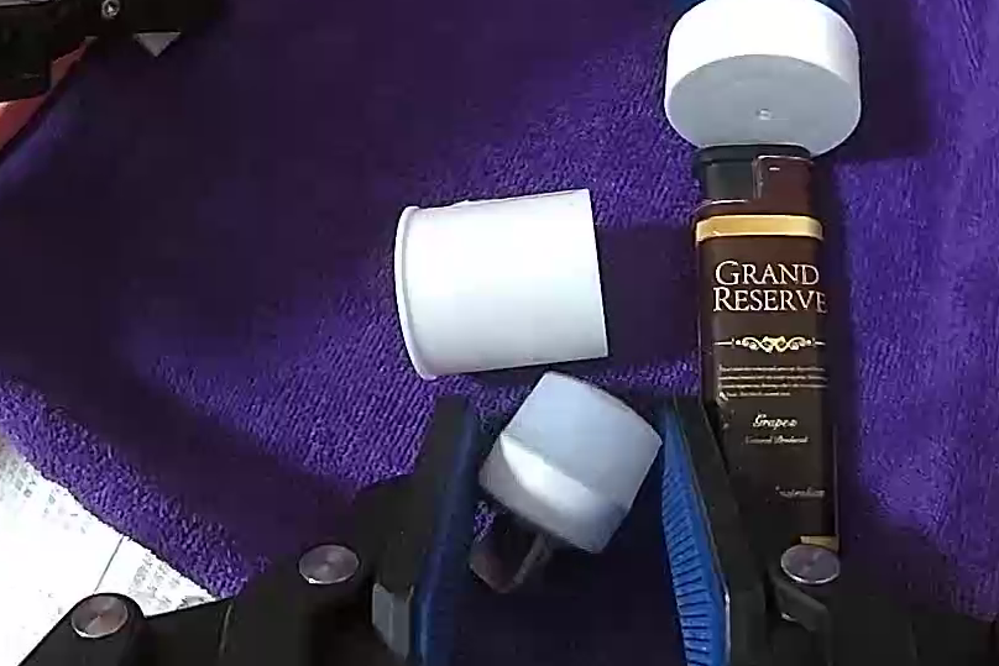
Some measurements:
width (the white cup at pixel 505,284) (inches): 1.2
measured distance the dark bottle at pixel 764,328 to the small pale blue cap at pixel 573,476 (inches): 1.6
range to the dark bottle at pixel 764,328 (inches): 4.8
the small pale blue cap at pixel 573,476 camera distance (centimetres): 10.5
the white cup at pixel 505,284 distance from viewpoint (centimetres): 11.4
